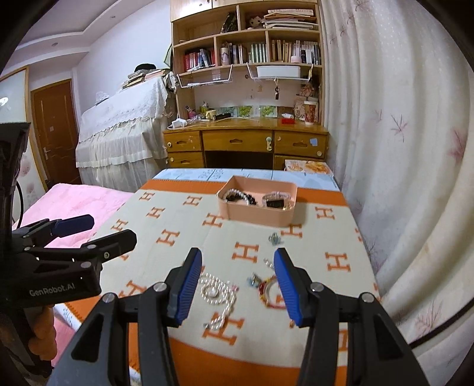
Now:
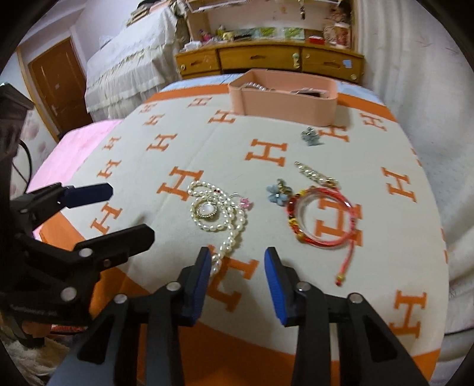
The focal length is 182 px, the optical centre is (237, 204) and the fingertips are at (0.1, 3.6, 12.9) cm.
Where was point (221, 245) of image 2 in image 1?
[223, 312]
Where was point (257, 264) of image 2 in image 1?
[244, 320]
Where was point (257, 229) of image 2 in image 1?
[242, 302]
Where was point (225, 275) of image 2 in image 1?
[226, 327]
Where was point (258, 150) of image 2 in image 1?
[239, 251]
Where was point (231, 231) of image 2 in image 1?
[227, 303]
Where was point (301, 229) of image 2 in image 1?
[268, 300]
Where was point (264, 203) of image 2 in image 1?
[245, 287]
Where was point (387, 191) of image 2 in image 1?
[327, 269]
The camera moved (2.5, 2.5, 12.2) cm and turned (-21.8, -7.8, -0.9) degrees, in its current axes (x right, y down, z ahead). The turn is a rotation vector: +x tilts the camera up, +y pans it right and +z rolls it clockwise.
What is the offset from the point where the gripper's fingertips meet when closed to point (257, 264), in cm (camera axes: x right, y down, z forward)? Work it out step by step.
In image 1: (244, 320)
Lens distortion: too large to triangulate
Estimated depth ≈ 13.6 cm
Right of the camera = (x - centre x) · depth / focal length = (257 - 237) · 13.6 / 182 = 1.5 cm
Down from the camera = (y - centre y) · depth / focal length = (264 - 204) · 13.6 / 182 = 4.5 cm
Offset = (right, down, depth) - fingertips = (1.5, 4.5, 13.6) - (0.1, 3.6, 12.9) = (1.4, 0.9, 0.7) cm
Between the fingers? maybe
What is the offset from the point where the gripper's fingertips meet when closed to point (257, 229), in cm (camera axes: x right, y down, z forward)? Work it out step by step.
In image 1: (242, 302)
Lens distortion: too large to triangulate
Estimated depth ≈ 15.3 cm
Right of the camera = (x - centre x) · depth / focal length = (257 - 237) · 15.3 / 182 = 1.7 cm
Down from the camera = (y - centre y) · depth / focal length = (229 - 204) · 15.3 / 182 = 2.1 cm
Offset = (right, down, depth) - fingertips = (1.7, 2.1, 15.3) - (0.1, 3.6, 12.9) = (1.6, -1.5, 2.4) cm
Between the fingers? no
